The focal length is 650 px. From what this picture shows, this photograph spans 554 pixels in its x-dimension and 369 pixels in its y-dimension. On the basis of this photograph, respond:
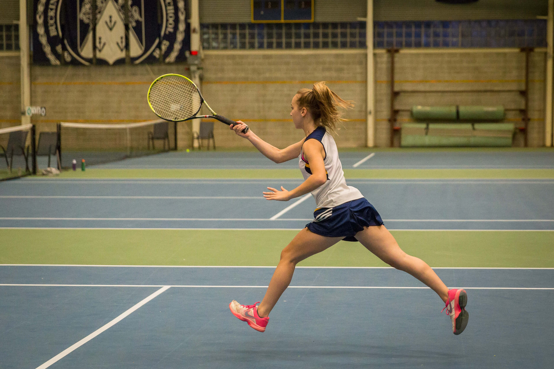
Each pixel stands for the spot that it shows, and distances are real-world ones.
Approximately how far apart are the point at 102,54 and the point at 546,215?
2214 cm

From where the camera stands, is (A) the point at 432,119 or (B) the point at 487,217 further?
(A) the point at 432,119

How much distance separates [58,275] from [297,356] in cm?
293

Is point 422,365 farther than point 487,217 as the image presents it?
No

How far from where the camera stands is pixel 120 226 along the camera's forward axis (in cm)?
844

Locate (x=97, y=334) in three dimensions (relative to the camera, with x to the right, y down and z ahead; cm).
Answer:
(-111, 93, 403)

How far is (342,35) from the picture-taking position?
2720 centimetres

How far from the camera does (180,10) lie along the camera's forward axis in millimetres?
26891

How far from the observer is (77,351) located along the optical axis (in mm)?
3713

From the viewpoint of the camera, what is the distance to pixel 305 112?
390cm

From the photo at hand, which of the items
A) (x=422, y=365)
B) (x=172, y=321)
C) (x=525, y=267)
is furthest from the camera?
(x=525, y=267)

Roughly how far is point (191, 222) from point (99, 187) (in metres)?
5.14

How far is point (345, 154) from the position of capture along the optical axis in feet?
76.6

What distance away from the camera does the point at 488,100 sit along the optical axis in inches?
1054

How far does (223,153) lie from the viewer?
80.5ft

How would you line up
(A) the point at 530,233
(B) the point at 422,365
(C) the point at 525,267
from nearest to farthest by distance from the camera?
(B) the point at 422,365
(C) the point at 525,267
(A) the point at 530,233

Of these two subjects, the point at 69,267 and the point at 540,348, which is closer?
the point at 540,348

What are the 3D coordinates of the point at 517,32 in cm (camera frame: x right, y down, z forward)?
(978, -619, 2647)

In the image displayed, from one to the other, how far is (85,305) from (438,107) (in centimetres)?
2377

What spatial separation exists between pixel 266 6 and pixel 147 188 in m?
16.0

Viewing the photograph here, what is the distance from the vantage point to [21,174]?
51.3ft

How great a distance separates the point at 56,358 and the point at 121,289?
162 centimetres

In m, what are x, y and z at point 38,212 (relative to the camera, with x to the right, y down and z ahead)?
(-3.55, 0.42, 9.71)
